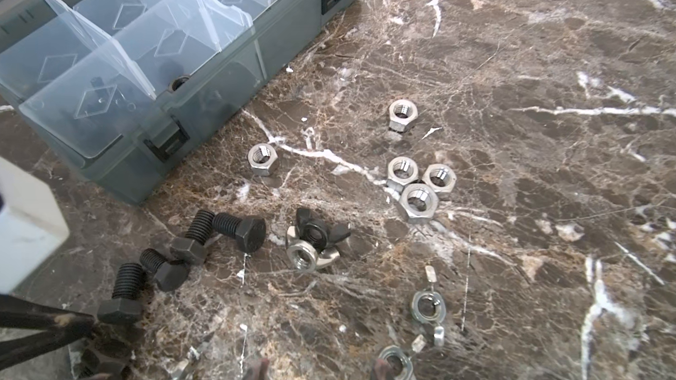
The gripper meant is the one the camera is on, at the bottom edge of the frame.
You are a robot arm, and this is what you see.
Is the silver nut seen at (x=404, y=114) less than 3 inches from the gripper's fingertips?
No
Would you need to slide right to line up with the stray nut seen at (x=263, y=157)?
No
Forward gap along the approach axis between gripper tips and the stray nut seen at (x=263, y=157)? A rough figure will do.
6 inches
